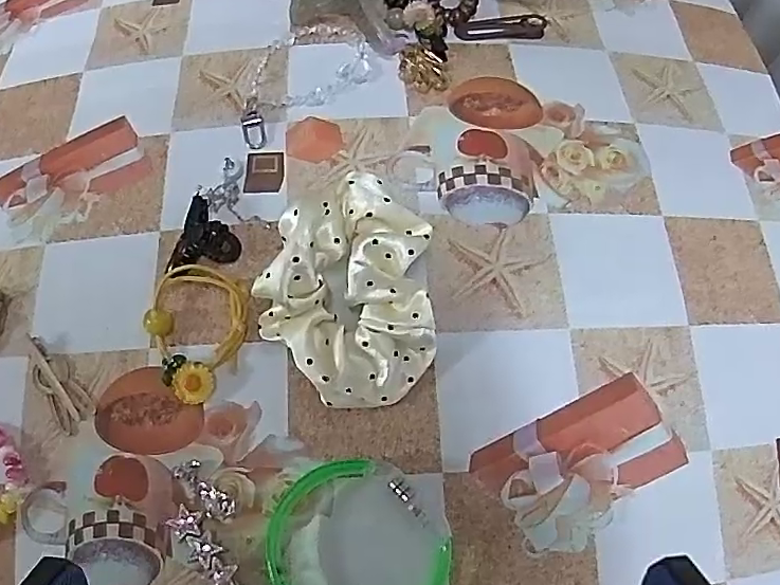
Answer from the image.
Please check if the cream dotted scrunchie's width goes beyond 0.15 m. Yes or no? Answer: No.
